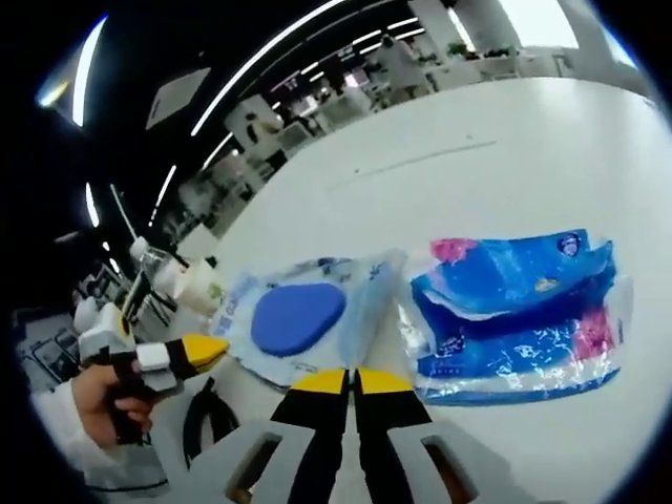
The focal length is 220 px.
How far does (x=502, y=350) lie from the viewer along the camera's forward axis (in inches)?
3.60

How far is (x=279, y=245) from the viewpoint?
0.34m

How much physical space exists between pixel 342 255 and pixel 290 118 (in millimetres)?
3128

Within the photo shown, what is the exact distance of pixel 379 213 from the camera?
247 mm

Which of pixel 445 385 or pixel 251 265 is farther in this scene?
pixel 251 265

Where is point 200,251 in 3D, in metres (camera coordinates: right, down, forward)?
(-1.302, -0.096, 1.647)

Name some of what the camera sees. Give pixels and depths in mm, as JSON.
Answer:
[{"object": "wet-wipe pack", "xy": [300, 319], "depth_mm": 182}, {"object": "blue tissue pack", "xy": [520, 316], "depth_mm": 87}]

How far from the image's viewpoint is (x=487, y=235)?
15.0 cm

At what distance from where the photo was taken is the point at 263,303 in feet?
0.74

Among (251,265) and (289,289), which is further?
(251,265)

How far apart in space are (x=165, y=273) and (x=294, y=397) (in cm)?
29.3

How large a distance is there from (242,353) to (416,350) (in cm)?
17.5

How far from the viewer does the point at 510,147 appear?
19.9 cm

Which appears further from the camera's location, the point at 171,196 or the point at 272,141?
the point at 171,196

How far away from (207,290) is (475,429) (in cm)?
29.7

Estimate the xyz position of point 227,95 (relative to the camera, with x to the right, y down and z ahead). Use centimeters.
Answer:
(-258.0, -358.9, 321.5)

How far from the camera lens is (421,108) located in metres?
0.50

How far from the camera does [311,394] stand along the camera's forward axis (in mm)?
74
